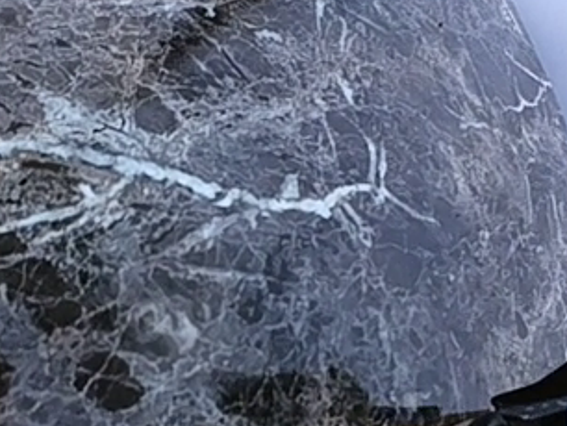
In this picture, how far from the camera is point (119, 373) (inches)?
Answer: 6.0 in
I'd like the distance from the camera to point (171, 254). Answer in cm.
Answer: 17.9 cm
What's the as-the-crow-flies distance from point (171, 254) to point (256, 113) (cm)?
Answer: 7.3 cm
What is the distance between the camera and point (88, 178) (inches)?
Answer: 6.6 in
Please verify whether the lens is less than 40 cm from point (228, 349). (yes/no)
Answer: Yes
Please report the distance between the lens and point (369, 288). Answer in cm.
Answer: 24.3 cm
